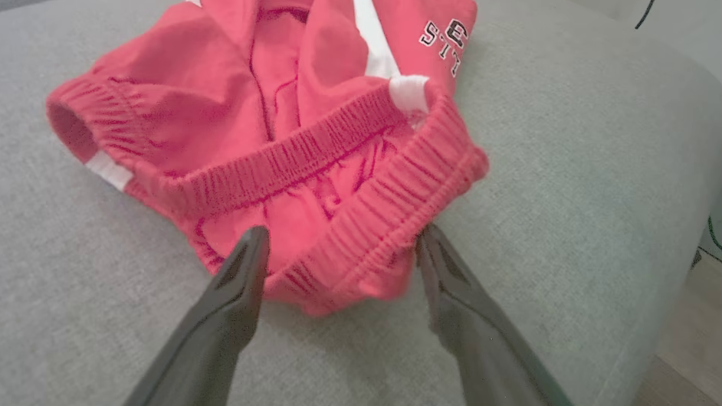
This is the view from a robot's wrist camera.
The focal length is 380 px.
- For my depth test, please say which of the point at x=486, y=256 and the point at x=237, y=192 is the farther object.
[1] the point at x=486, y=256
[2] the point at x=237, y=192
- [1] the point at x=486, y=256
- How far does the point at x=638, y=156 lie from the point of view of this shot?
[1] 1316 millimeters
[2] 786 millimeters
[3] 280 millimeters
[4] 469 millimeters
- [3] 280 millimeters
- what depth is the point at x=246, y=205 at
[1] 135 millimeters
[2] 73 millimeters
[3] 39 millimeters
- [1] 135 millimeters
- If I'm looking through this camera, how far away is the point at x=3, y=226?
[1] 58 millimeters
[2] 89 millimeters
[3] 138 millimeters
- [3] 138 millimeters
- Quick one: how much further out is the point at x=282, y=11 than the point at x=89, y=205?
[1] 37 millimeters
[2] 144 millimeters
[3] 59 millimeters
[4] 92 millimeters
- [3] 59 millimeters
